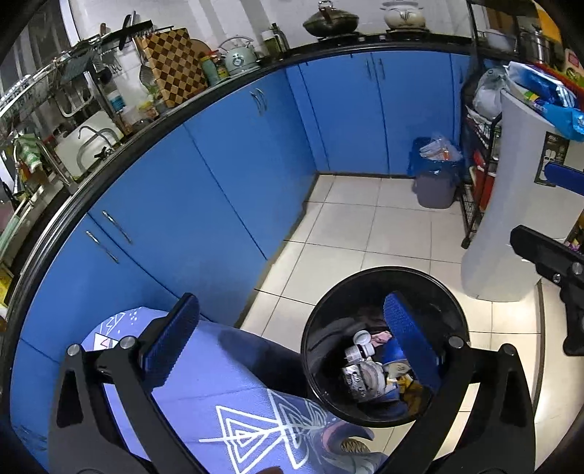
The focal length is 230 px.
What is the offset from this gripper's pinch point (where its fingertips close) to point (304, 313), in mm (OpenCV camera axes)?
(56, 280, 728)

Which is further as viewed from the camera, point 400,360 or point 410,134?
point 410,134

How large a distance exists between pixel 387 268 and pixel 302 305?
64.1cm

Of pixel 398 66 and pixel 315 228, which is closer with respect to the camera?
pixel 398 66

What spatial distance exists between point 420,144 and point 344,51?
0.579 meters

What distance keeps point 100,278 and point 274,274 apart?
0.763 meters

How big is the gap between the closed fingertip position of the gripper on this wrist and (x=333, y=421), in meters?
0.247

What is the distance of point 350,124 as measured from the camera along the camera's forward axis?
108.0 centimetres

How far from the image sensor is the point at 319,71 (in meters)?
0.899

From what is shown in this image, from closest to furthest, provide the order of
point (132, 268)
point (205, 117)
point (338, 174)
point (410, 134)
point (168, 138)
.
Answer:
point (132, 268), point (168, 138), point (205, 117), point (410, 134), point (338, 174)

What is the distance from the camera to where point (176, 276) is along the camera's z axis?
0.606m

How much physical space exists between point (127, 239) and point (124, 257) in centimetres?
4.5

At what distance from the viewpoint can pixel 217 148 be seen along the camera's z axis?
2.250 feet

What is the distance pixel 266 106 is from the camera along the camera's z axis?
87.3 centimetres

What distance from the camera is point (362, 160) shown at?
1.233 meters

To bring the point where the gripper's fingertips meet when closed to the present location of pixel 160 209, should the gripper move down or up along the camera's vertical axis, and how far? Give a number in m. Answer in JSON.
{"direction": "up", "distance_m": 0.102}

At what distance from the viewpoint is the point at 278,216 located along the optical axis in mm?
1068

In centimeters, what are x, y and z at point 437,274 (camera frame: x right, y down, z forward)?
(59.7, 16.5, 76.9)

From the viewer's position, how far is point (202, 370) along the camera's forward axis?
0.209 metres

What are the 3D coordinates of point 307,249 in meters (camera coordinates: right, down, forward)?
(0.078, 0.071, 1.085)

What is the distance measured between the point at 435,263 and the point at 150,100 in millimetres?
1526

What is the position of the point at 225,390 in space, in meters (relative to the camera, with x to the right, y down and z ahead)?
(-0.069, 0.164, 0.187)

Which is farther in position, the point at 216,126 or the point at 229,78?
the point at 229,78

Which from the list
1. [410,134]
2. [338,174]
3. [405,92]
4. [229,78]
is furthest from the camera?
[338,174]

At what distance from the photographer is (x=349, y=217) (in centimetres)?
113.8

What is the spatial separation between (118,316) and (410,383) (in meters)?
0.586

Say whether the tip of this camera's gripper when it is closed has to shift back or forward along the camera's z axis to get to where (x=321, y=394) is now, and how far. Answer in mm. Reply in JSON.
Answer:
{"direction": "forward", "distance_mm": 85}
